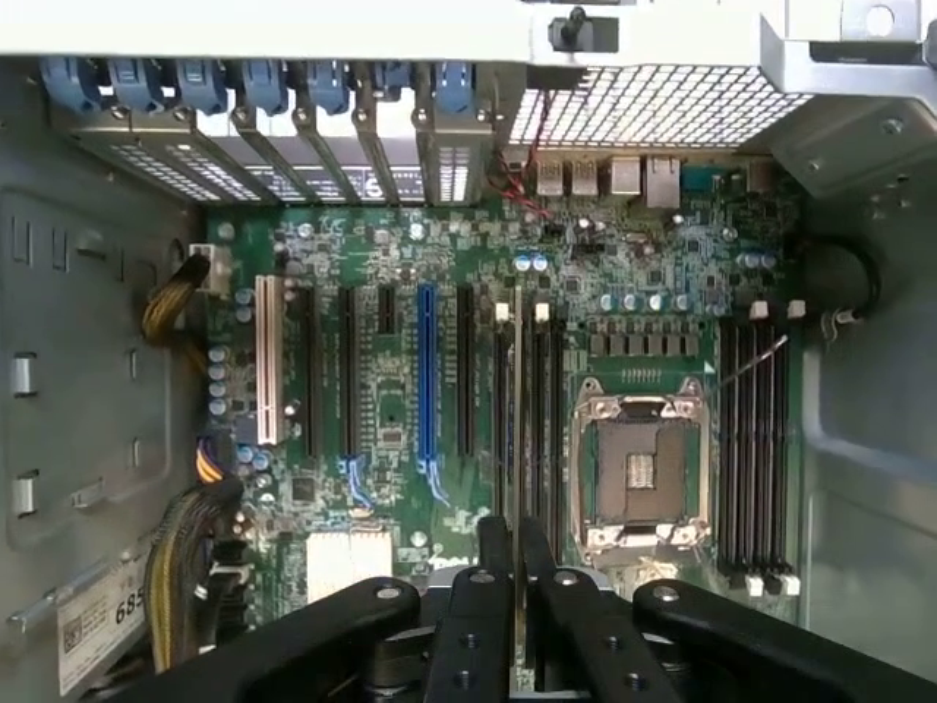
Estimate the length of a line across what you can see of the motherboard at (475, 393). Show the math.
Physical span ~ 31.5 cm
Endpoints: (209, 397), (796, 389)
Span in pixels = sqrt((796 - 209)**2 + (397 - 389)**2) = 587 px
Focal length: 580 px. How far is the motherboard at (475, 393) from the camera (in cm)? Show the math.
Depth = focal length * physical span / span in pixels = 580 * 31.5 / 587 = 31.1 cm
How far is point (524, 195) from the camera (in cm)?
30.1
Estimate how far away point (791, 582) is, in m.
0.30
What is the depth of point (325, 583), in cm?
29.9
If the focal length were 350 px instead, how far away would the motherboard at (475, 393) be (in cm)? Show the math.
Depth = focal length * physical span / span in pixels = 350 * 31.5 / 587 = 18.8 cm
